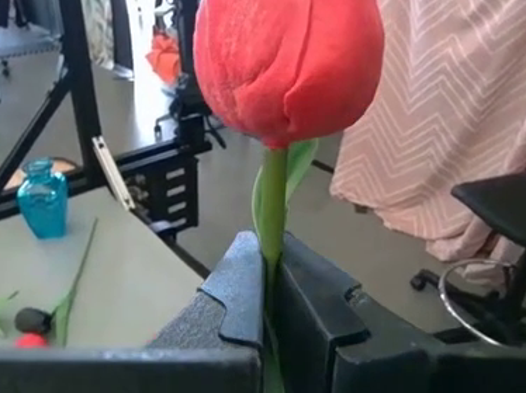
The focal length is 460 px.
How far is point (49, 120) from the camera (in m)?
0.841
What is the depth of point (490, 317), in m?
1.539
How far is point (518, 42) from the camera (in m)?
1.601
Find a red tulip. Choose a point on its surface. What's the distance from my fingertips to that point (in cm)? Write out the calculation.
Where the fingertips would meet: pixel (269, 261), depth ≈ 11.0 cm
Red tulip: pixel (287, 28), depth ≈ 8.2 cm
Forward = object depth - fingertip depth = 8.2 - 11.0 = -2.8 cm
Right of the fingertips ≈ 0.1 cm
Down from the fingertips ≈ -4.7 cm
Distance = sqrt(forward^2 + right^2 + down^2) = sqrt((-2.8)^2 + 0.1^2 + (-4.7)^2) = 5.5 cm
